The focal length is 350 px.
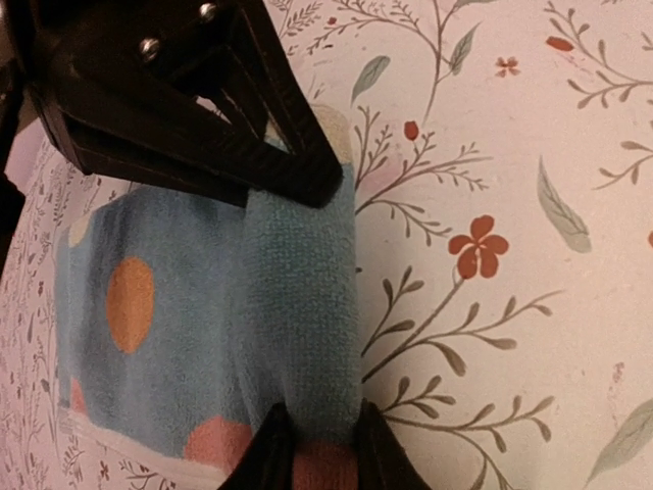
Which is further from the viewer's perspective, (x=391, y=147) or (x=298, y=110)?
(x=391, y=147)

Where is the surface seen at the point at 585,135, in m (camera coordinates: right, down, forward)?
(0.083, -0.033, 0.085)

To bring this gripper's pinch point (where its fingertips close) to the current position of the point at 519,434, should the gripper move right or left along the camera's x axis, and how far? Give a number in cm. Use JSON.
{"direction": "right", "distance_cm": 5.3}

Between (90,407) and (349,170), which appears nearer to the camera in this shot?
(349,170)

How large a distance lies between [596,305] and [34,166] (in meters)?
0.62

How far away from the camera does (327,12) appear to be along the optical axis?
0.16m

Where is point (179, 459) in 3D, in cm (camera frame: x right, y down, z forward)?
(-6.2, 9.4, 11.9)

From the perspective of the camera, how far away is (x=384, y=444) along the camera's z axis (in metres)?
0.07

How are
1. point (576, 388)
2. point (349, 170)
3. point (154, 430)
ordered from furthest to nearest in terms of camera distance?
point (154, 430) > point (349, 170) > point (576, 388)

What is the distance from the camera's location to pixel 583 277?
7.7 centimetres

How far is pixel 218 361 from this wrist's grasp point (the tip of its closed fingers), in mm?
46

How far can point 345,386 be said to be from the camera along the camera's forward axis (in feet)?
0.28

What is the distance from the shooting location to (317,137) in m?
0.10

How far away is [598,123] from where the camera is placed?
0.275 ft

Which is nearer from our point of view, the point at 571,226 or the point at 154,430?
the point at 571,226

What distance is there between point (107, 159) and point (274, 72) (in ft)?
0.19

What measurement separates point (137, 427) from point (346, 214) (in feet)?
0.46

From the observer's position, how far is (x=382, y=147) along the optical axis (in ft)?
0.39

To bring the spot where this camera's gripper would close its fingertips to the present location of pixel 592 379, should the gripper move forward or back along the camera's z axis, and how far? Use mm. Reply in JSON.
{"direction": "back", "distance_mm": 25}

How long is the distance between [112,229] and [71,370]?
10.0 centimetres

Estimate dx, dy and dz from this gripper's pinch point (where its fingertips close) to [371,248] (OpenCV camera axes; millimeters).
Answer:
(15, -49, 17)

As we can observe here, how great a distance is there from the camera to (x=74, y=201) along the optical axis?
24.8cm

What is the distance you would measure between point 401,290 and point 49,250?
321 millimetres

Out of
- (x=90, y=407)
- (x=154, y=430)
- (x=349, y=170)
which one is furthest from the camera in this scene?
(x=90, y=407)

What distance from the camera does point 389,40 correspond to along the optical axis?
13.2 cm

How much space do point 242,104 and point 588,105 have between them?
117mm

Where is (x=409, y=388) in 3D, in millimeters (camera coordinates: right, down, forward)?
(25, 43, 92)
